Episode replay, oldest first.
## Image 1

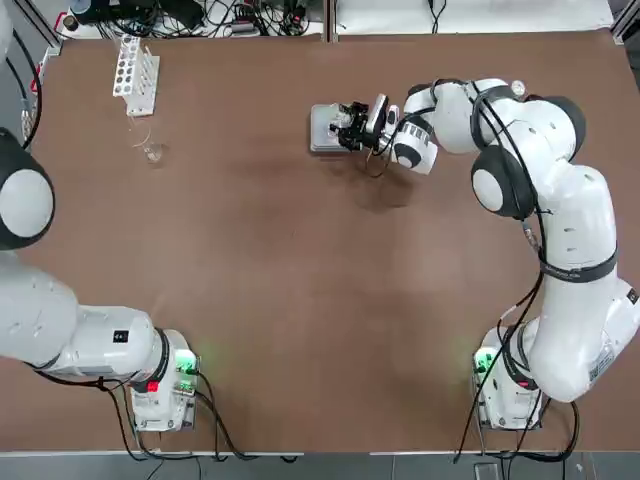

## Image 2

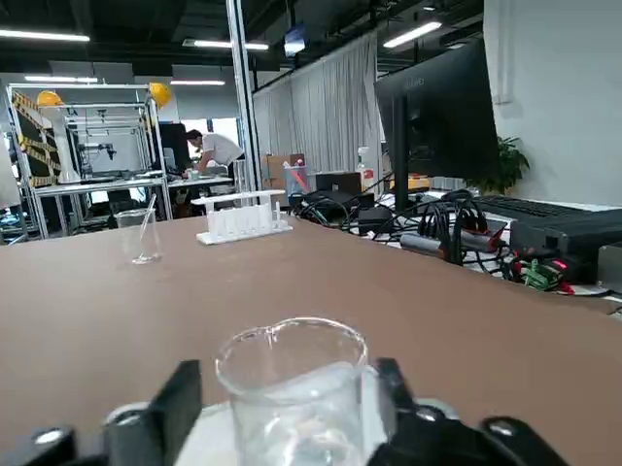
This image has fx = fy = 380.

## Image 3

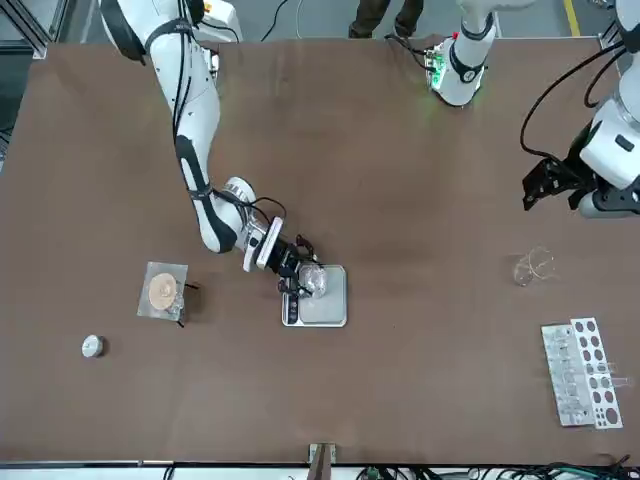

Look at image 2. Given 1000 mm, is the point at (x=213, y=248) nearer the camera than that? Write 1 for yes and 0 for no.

1

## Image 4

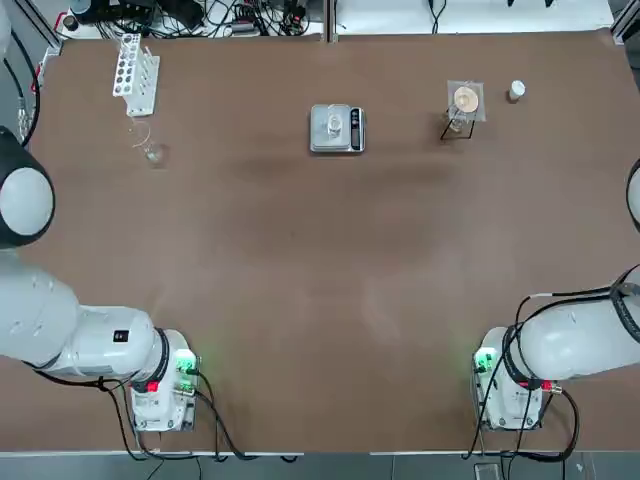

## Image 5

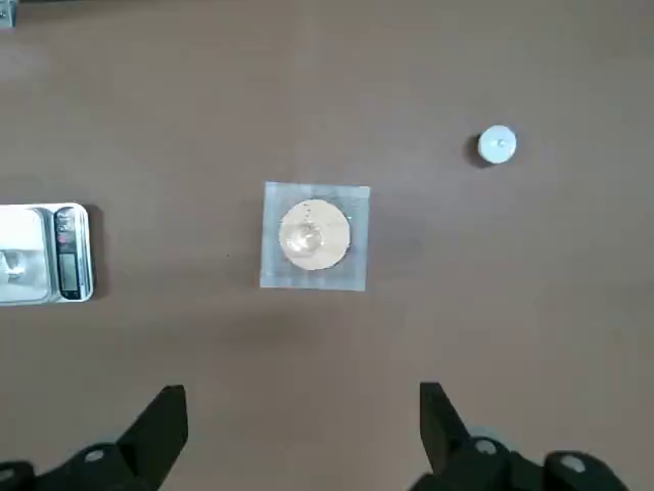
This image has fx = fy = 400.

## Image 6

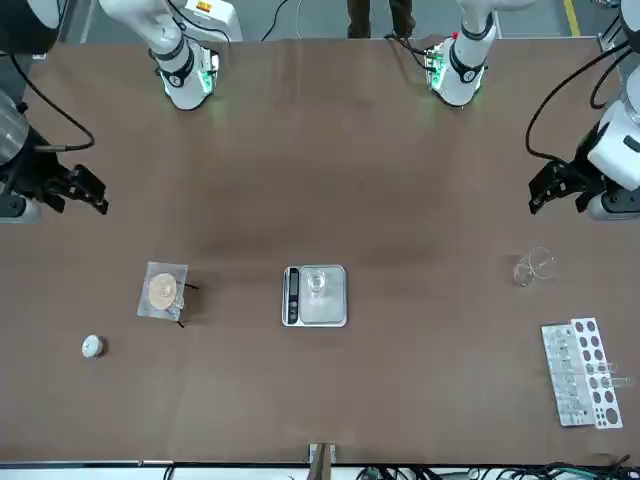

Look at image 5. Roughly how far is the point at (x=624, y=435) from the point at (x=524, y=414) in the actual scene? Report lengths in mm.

153 mm

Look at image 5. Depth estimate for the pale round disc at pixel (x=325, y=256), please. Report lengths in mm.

466 mm

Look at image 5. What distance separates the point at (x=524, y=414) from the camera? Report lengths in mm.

602 mm

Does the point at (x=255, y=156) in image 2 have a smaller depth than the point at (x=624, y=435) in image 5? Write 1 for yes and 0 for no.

0

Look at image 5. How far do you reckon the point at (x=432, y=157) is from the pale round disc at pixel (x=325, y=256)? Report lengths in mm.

241 mm

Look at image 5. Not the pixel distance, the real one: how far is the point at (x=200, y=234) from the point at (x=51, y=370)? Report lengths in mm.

327 mm

